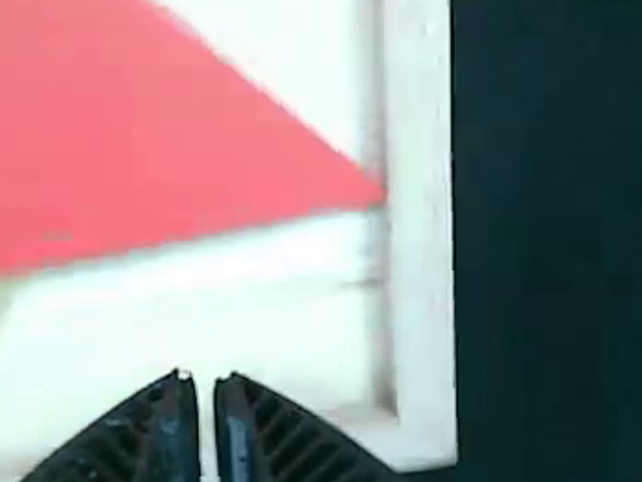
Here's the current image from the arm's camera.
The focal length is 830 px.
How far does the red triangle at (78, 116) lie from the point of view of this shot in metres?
Approx. 0.128 meters
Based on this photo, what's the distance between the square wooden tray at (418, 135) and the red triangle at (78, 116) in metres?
Approx. 0.054 meters
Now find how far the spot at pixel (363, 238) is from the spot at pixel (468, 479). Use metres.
Approx. 0.059 meters
